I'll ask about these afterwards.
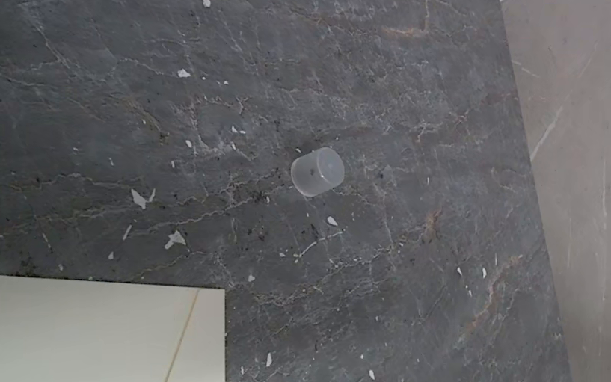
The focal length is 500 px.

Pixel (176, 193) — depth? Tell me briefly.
About 30 cm from the camera.
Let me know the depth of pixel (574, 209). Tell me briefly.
Around 64 cm.
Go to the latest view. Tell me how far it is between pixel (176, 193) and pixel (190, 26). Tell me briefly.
~10 cm
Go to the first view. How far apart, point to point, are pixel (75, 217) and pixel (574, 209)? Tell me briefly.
Just about 60 cm.
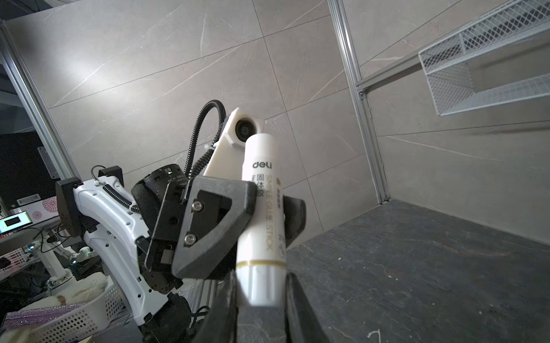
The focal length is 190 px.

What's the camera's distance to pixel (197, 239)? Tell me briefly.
Looks like 13 cm.
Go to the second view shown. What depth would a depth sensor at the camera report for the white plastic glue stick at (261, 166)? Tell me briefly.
I'd say 11 cm.
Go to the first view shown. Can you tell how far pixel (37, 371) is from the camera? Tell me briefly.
That's 24 cm.
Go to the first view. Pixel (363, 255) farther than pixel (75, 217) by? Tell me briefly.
Pixel (363, 255) is 11 cm farther back.
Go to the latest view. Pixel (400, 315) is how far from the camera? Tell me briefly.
Depth: 35 cm.
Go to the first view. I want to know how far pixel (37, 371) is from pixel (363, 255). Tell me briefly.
approx 20 cm
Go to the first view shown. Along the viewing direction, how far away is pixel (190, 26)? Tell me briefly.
Its depth is about 33 cm.
